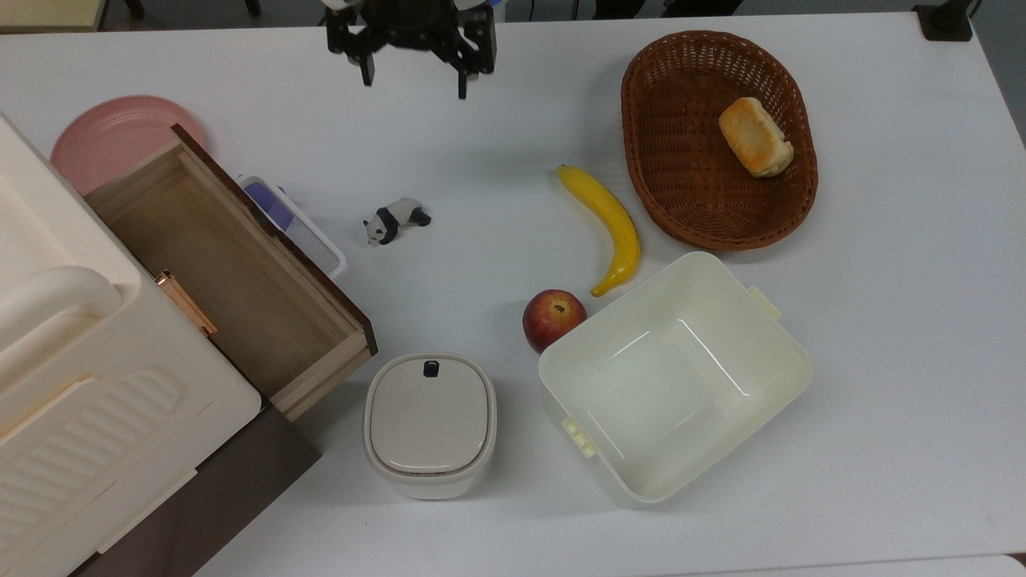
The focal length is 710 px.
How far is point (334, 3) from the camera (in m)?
0.506
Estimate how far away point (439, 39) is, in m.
0.623
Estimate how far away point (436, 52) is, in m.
0.629
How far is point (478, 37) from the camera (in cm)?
61.2
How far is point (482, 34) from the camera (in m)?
0.608
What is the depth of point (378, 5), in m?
0.563
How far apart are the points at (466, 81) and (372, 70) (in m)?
0.097
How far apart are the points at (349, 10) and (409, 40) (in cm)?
5.6
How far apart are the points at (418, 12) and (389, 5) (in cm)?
2.3
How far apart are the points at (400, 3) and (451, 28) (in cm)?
6.5
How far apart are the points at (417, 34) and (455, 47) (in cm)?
4.4
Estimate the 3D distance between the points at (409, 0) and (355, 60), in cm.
13.5
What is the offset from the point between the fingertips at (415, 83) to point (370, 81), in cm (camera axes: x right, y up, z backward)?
-4.2, 0.0, 0.8
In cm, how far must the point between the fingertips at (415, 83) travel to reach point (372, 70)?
4.3
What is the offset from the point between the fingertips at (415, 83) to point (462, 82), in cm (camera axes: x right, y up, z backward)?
4.8, -0.7, 2.8
